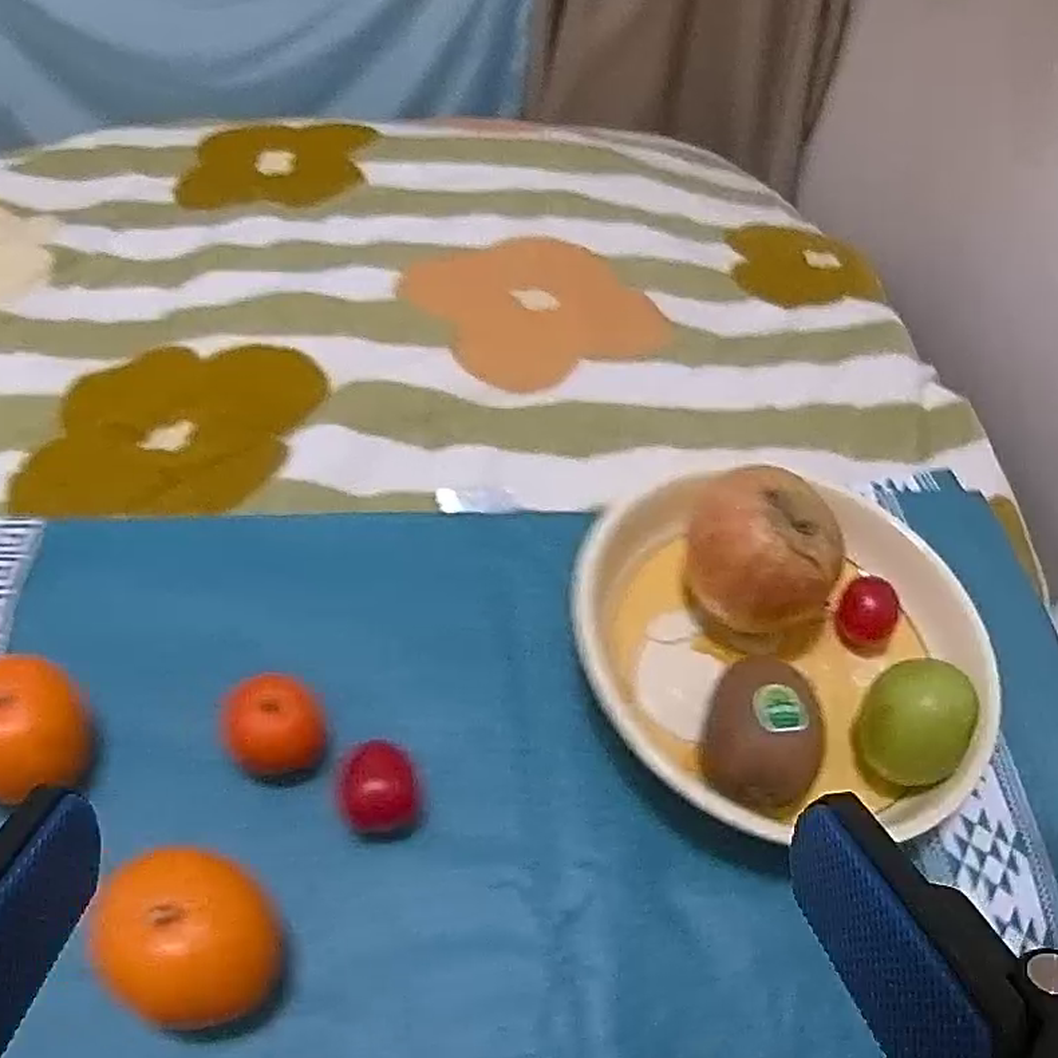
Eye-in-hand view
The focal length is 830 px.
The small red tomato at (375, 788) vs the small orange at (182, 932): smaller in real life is the small red tomato.
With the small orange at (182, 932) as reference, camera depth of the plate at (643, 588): farther.
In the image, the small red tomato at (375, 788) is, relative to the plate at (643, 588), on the left.
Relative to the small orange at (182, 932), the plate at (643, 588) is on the right in the image.
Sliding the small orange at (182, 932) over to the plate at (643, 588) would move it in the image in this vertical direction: up.
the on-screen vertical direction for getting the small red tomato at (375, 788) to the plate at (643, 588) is up
